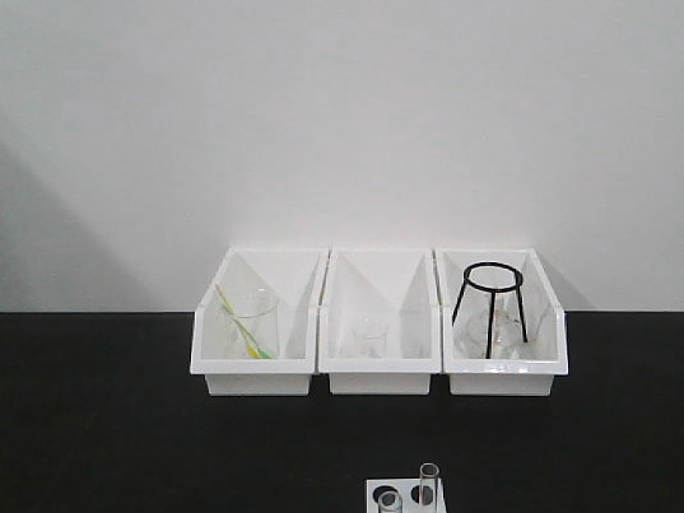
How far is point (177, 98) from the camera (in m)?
0.880
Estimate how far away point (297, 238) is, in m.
0.962
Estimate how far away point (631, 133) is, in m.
0.902
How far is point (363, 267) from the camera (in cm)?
96.7
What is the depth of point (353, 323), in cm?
97.6
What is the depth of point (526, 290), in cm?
93.9
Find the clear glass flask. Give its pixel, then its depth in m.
(506, 321), 0.881 m
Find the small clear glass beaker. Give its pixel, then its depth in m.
(371, 334), 0.933 m
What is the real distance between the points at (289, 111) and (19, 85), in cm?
37.2
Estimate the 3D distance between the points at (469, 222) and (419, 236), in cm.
7.9
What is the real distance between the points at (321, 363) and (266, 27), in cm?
45.0
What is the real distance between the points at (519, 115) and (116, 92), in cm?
56.5
